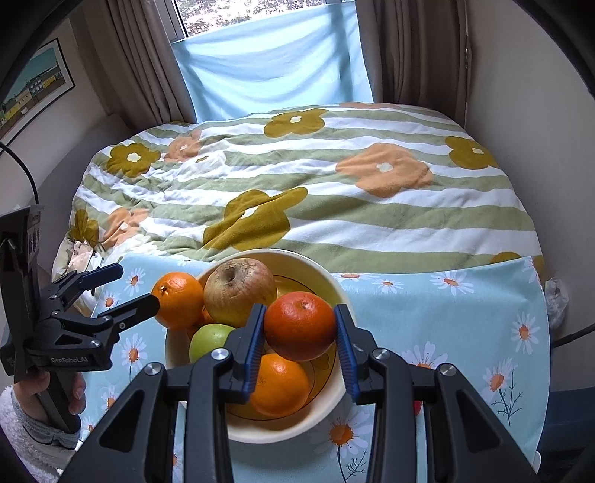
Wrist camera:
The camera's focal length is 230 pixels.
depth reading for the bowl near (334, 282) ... 21.3 cm.
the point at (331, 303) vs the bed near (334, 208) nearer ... The point at (331, 303).
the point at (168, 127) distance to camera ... 109.0 cm.
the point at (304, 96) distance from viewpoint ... 112.8 cm.
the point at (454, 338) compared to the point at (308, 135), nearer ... The point at (454, 338).
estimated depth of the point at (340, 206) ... 54.2 cm.
